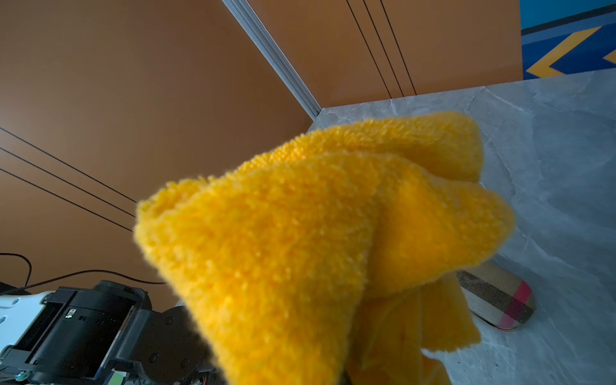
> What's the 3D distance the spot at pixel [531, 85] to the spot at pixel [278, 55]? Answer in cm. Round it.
It's about 67 centimeters.
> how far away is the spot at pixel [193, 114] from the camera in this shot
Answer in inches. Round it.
Roughly 26 inches.
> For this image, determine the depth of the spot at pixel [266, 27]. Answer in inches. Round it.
28 inches.
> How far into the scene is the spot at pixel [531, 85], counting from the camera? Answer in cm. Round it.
Approximately 37 centimeters.
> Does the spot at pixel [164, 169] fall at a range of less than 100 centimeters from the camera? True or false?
True.
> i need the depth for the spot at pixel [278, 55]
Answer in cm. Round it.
It's roughly 76 centimeters from the lens.
